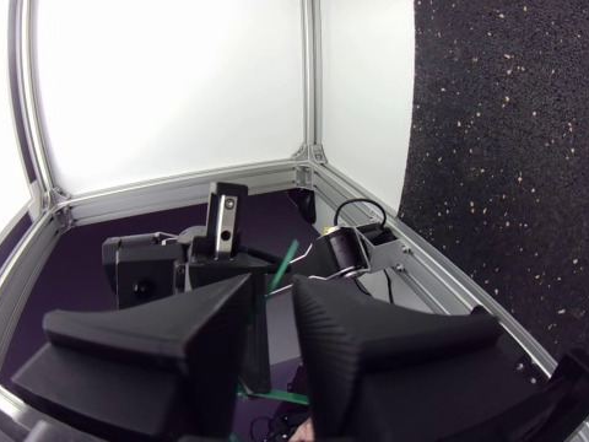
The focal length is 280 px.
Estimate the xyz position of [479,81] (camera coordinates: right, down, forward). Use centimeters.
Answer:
(22.9, -16.4, 25.3)

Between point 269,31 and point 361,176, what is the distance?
1.412 ft

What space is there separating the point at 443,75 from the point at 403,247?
275 millimetres

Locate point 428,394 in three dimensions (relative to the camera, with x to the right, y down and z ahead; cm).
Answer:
(2.2, 2.8, 3.4)

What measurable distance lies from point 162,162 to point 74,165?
0.256m

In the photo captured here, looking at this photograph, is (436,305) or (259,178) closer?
(436,305)

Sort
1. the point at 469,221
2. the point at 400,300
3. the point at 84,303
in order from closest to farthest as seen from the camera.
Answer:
the point at 469,221 → the point at 400,300 → the point at 84,303

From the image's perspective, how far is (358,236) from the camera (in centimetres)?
45.1

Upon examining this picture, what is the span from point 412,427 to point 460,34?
1.292 feet

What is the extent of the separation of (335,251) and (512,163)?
0.905 ft

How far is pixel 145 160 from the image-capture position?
631mm

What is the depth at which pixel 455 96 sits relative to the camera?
0.296 meters

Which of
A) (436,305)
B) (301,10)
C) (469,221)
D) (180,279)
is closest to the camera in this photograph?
(180,279)

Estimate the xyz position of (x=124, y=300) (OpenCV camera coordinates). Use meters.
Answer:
(-0.122, 0.059, 0.170)

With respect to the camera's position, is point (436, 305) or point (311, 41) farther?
point (311, 41)

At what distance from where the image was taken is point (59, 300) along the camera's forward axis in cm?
139.1

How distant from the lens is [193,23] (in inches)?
20.23

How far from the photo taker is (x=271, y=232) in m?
2.153

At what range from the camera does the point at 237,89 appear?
0.633m

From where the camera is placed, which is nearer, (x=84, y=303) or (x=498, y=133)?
(x=498, y=133)

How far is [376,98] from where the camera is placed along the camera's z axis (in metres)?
0.479

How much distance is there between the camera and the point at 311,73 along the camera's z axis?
0.641m

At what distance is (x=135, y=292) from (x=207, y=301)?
0.143 m
